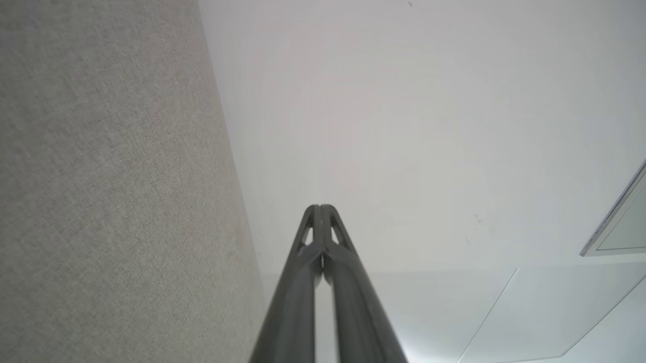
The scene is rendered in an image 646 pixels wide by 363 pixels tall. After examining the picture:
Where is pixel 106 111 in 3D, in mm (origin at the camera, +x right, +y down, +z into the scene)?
(-152, -43, 168)

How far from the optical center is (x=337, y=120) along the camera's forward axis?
56.9cm

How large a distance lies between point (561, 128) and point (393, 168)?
36.7 centimetres

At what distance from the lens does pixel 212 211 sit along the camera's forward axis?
316 mm

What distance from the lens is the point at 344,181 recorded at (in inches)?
25.59

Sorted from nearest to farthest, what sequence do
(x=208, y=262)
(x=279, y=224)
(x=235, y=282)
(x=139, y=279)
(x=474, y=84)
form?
1. (x=139, y=279)
2. (x=208, y=262)
3. (x=235, y=282)
4. (x=474, y=84)
5. (x=279, y=224)

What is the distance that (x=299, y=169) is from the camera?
64.0 centimetres

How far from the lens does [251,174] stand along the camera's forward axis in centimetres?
65.3

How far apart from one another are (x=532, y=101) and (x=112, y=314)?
2.335 feet

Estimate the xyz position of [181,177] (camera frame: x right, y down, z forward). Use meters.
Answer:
(-0.146, 0.004, 0.253)

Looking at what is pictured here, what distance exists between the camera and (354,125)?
0.571 meters

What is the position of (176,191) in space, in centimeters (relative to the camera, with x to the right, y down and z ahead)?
(-14.6, 1.8, 24.3)

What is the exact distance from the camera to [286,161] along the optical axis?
62.8 cm

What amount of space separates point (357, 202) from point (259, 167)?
0.902 feet

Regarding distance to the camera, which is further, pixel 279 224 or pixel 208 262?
pixel 279 224

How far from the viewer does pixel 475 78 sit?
0.499m

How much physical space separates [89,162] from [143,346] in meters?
0.153

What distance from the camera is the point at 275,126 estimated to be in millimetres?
584

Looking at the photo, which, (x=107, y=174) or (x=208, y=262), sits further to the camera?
(x=208, y=262)

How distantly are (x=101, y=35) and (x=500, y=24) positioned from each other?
579 mm

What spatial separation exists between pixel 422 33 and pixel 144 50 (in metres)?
0.457

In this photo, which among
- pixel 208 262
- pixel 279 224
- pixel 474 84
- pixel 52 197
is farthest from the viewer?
pixel 279 224

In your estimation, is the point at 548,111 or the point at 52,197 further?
the point at 548,111
